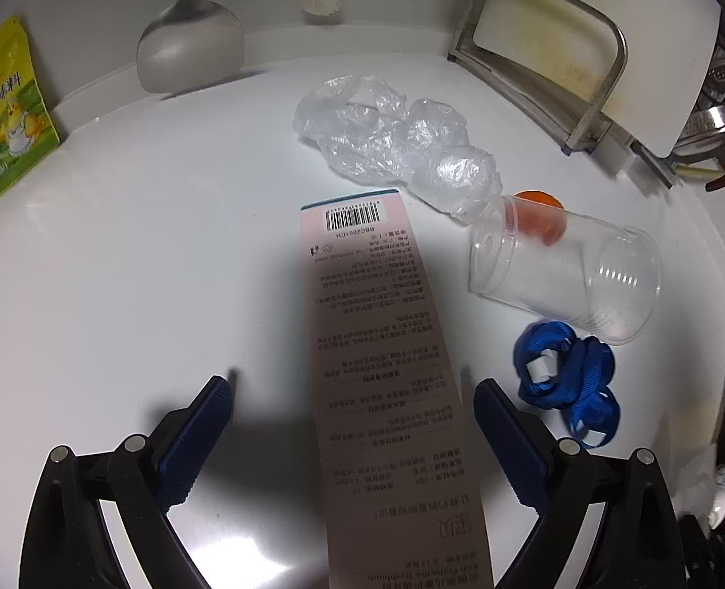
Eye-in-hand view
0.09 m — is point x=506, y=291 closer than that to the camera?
no
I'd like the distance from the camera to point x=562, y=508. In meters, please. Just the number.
0.044
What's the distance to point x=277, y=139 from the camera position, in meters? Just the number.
0.185
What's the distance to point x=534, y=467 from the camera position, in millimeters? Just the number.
64
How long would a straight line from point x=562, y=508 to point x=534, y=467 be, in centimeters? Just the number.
1.9
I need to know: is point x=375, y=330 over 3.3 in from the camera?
yes
